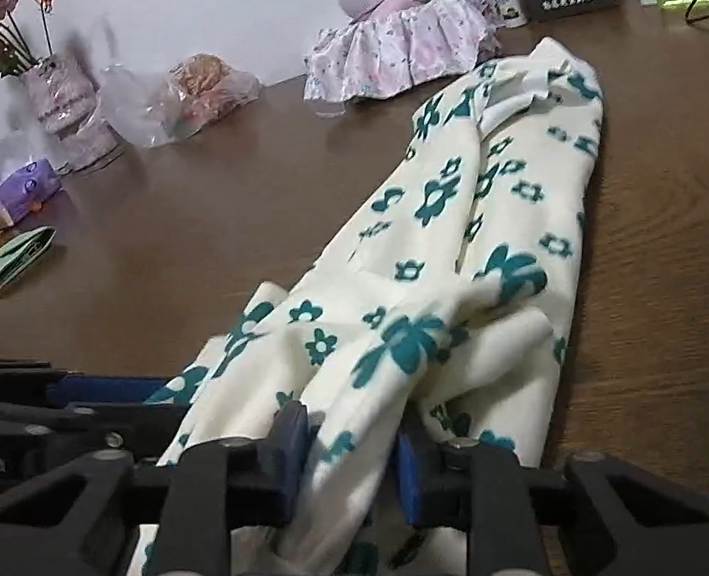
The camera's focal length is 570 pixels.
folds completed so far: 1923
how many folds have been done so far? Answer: 1923 folds
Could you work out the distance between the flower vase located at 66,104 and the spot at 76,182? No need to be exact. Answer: 18 centimetres.
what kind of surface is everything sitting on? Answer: a brown wooden tabletop
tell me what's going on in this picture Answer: a dark gripper is holding a crumpled cream cloth with a green flower print, with a few odds and ends along the wall behind it.
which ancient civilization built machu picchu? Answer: the inca
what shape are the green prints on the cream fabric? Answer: they're shaped like simple flowers with rounded petals.
